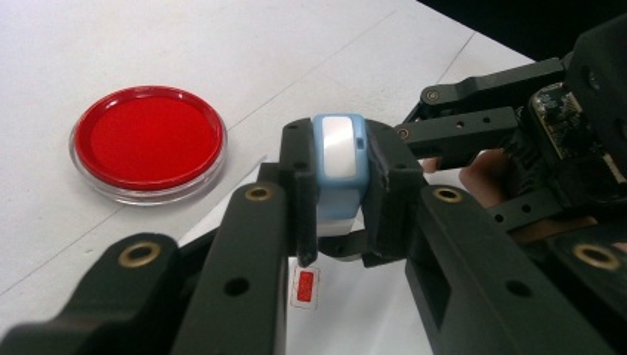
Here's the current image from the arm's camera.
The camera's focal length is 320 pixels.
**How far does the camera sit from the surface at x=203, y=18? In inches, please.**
10.9

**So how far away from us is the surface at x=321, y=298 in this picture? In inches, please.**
6.4

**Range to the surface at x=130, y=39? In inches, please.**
9.4

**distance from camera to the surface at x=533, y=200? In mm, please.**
116

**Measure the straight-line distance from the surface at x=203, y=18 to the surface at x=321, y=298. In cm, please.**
25.1

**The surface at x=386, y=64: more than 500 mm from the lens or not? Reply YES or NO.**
NO

